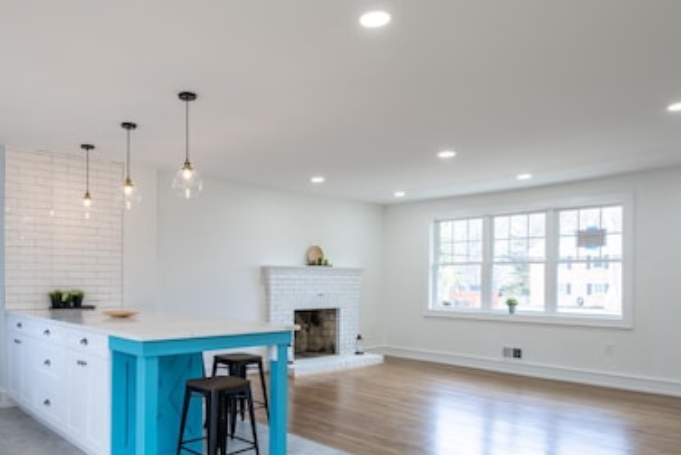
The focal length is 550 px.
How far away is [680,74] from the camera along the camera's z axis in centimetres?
360

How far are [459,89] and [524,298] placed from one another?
4.53m

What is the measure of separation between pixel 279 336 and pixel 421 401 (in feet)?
8.49

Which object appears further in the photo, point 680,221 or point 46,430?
point 680,221

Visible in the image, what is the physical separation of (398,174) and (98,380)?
13.9 ft

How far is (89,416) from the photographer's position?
328 centimetres

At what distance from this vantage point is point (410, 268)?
28.5 feet

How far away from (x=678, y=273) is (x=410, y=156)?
319cm

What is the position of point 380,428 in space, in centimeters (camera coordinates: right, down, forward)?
(32, 165, 442)

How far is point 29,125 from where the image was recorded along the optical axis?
4251 millimetres

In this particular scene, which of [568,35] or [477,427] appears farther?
[477,427]

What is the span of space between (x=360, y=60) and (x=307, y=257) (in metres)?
4.93

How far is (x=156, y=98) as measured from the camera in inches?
146

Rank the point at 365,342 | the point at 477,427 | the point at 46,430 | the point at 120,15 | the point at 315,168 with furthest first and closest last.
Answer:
1. the point at 365,342
2. the point at 315,168
3. the point at 477,427
4. the point at 46,430
5. the point at 120,15

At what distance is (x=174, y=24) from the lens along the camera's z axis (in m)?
2.68

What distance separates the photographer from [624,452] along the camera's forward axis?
407 centimetres

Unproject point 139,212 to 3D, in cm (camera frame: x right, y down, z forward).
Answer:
(-217, -16, 577)

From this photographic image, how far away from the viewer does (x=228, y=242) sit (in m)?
6.97

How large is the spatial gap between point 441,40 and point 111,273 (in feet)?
13.3

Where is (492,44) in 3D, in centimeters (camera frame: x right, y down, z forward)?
(76, -93, 308)

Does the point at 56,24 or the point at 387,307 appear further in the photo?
the point at 387,307

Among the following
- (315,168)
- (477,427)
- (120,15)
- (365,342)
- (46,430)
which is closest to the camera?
(120,15)

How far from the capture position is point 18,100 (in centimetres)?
366
